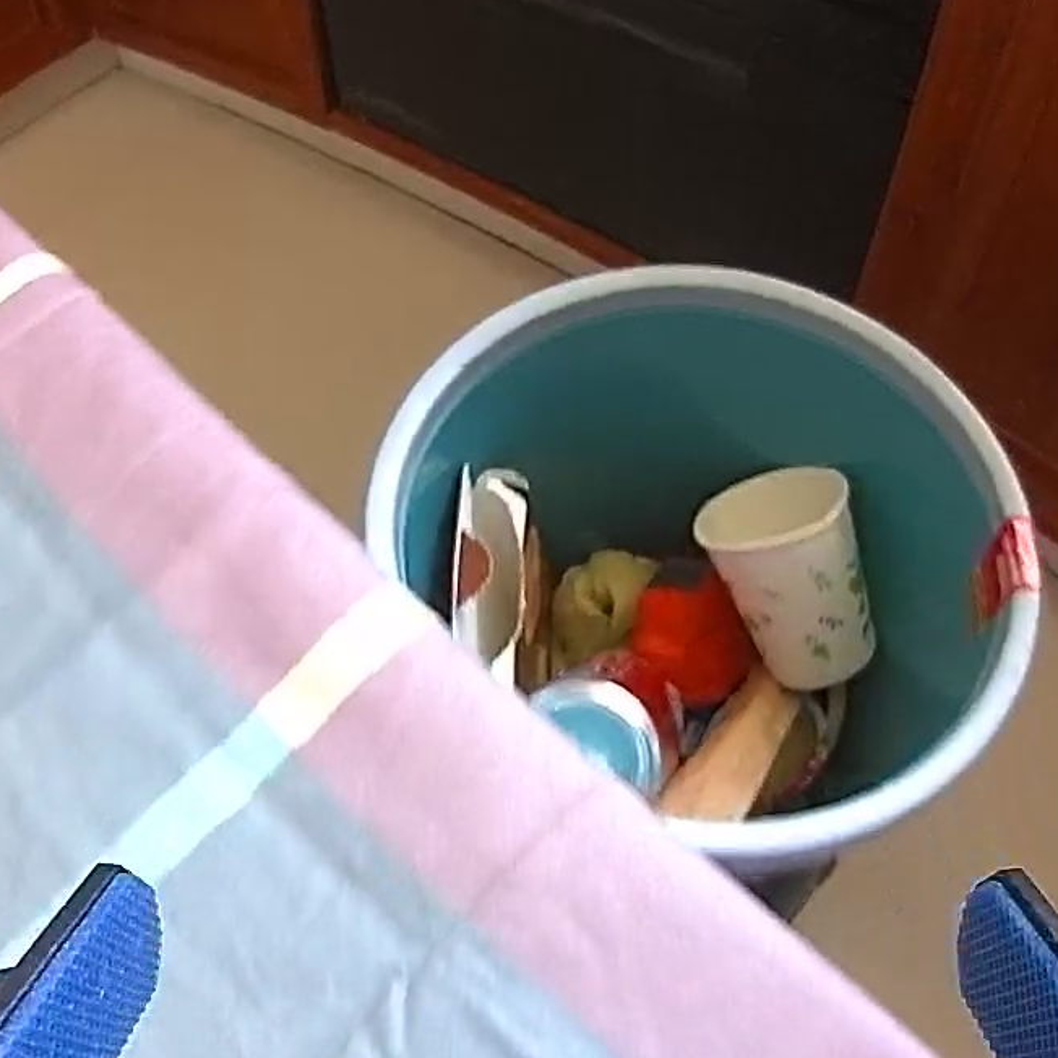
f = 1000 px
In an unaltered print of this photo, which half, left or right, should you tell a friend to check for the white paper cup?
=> right
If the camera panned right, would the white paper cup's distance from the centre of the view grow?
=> no
